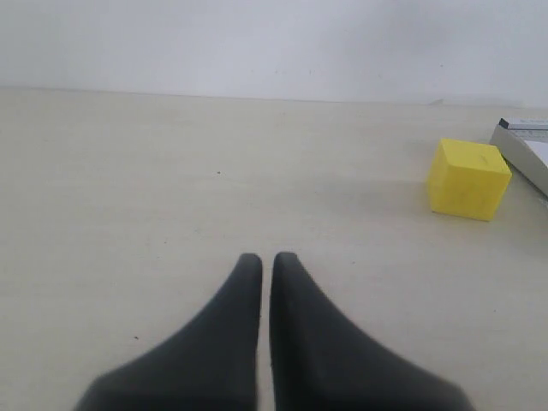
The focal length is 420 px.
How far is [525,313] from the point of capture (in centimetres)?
34.1

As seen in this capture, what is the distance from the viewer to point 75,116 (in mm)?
582

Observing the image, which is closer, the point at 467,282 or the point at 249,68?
the point at 467,282

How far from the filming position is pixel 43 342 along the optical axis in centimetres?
29.8

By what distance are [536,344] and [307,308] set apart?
31.5 cm

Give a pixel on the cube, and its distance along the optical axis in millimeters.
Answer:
(467, 179), 440 millimeters

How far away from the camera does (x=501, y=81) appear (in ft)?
2.21

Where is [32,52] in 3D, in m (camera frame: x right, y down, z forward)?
(-0.339, -0.189, 0.601)

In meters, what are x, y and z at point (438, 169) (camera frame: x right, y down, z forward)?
(0.181, -0.018, 0.462)

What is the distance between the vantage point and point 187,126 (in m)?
0.58

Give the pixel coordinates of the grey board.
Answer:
(524, 148)

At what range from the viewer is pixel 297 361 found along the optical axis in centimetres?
6.5

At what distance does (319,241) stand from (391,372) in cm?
34.0

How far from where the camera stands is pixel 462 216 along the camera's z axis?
0.45 meters

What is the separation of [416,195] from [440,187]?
31 millimetres

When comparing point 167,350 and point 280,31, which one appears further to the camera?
point 280,31

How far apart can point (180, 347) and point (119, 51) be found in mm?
615

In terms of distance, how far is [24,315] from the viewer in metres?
0.32

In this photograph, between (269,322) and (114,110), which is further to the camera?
(114,110)
